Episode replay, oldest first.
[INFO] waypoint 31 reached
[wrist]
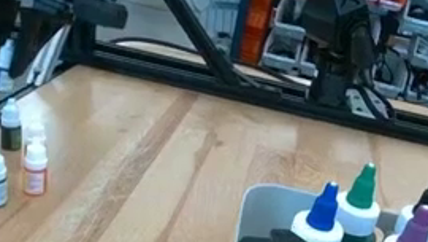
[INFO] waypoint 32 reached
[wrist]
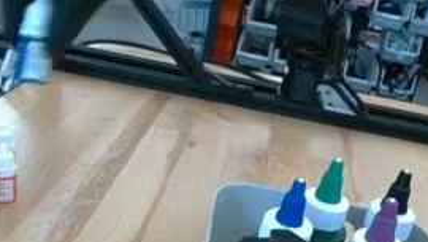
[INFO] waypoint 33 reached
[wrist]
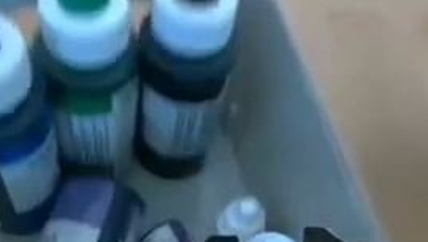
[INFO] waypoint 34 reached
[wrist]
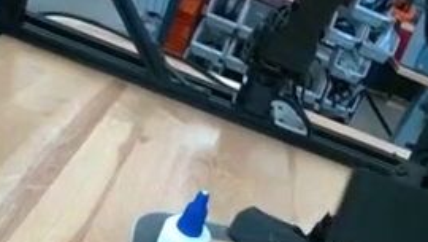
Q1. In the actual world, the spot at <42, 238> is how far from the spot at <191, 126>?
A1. 31.1 cm

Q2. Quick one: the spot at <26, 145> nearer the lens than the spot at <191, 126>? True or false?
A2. true

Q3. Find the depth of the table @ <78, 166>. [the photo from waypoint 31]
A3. 48.1 cm

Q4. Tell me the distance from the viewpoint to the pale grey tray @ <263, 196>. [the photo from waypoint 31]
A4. 34.0 cm

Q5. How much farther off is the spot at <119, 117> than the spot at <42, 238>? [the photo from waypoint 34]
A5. 23.3 cm

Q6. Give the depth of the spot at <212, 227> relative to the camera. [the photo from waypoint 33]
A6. 22.4 cm

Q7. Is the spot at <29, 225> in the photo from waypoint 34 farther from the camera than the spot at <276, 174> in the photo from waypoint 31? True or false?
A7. false

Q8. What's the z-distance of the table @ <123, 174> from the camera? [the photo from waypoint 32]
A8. 49.3 cm

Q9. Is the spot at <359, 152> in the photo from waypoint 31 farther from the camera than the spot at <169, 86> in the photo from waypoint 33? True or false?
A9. true

